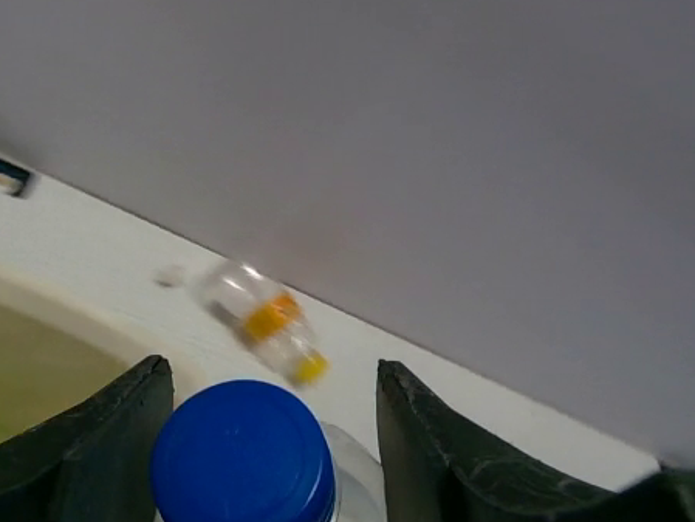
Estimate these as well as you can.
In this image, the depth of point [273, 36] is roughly forty-two centimetres.
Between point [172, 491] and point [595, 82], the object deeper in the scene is point [595, 82].
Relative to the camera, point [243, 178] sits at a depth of fifty-four centimetres.
